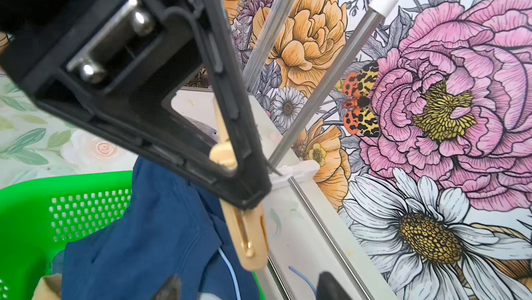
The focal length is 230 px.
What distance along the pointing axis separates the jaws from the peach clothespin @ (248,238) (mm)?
Roughly 13 millimeters.
